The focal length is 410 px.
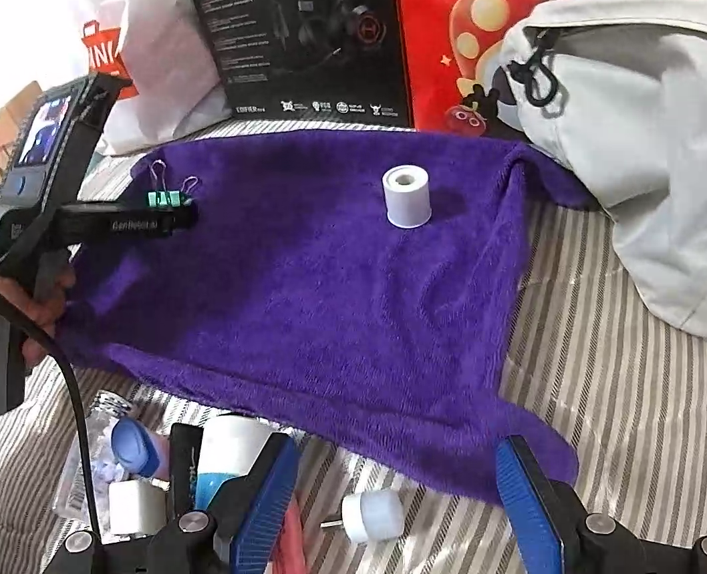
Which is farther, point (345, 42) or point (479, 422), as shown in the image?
point (345, 42)

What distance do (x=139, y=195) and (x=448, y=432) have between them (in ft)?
1.096

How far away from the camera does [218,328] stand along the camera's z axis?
247 mm

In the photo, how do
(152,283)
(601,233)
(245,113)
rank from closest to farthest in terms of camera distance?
(601,233), (152,283), (245,113)

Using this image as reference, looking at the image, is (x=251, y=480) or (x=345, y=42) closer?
(x=251, y=480)

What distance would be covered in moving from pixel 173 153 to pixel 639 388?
413 mm

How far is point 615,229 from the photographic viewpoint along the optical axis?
210 millimetres

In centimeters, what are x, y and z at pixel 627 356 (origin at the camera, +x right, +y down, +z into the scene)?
(14.8, 3.4, 18.5)

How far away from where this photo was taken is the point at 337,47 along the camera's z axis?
0.313 metres

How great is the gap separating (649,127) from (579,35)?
0.190 feet

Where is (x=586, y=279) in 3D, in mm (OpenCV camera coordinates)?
(140, -8, 221)

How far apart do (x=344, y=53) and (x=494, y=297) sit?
0.255 meters

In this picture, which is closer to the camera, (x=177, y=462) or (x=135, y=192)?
(x=177, y=462)

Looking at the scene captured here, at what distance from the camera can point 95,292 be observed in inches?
11.53

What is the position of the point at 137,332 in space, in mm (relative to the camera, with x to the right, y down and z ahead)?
(-153, 27, 261)

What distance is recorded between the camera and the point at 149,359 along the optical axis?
0.663 feet

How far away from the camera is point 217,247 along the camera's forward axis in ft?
0.963

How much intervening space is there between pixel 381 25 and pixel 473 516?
338 mm

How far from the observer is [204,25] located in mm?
337

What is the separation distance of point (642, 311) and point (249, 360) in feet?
0.768

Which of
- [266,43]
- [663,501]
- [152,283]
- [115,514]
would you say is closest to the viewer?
[663,501]

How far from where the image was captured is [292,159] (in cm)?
31.8

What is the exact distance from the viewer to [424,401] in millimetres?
189
